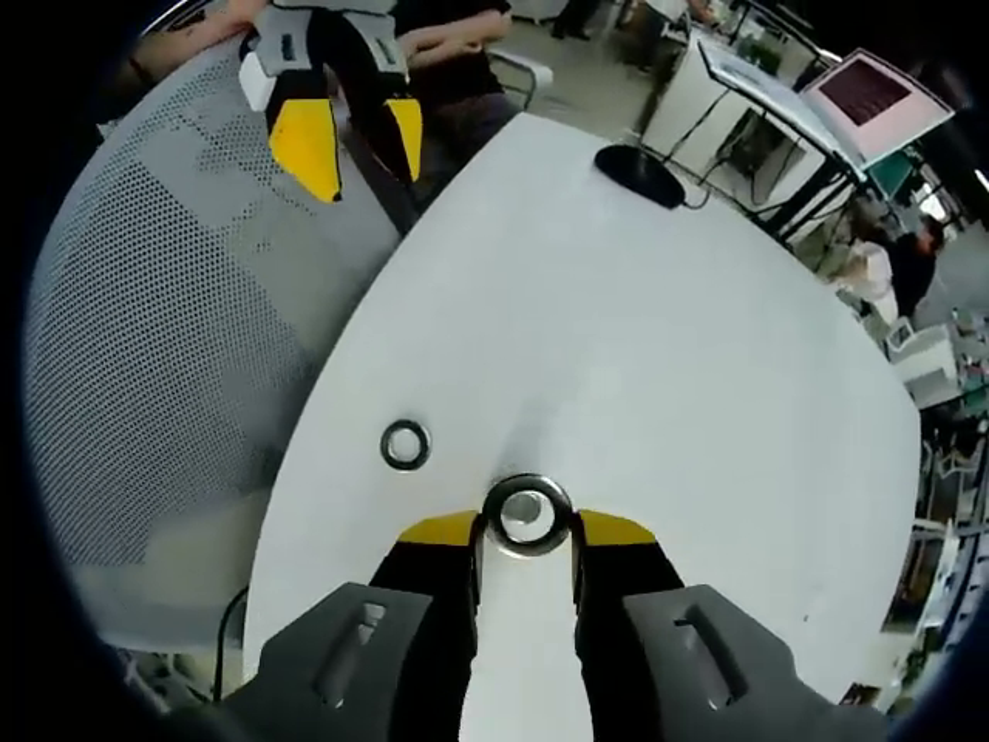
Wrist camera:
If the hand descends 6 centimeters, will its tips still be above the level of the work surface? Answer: yes
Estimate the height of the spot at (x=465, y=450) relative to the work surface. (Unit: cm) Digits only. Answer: 0.0
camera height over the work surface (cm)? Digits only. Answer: 22.8
